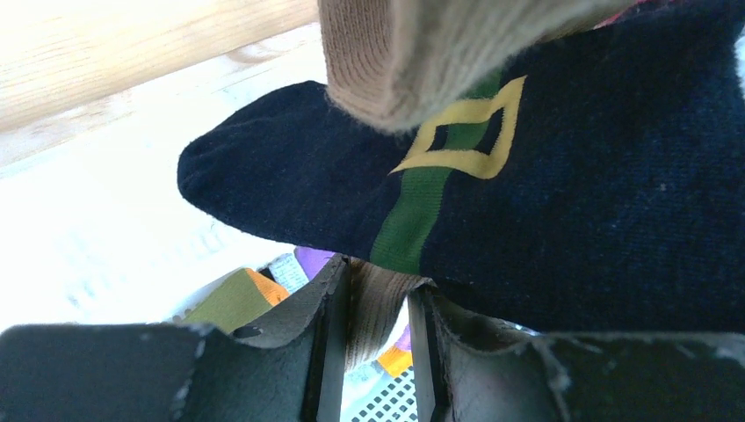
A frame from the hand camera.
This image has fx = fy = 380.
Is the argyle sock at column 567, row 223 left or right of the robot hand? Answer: right
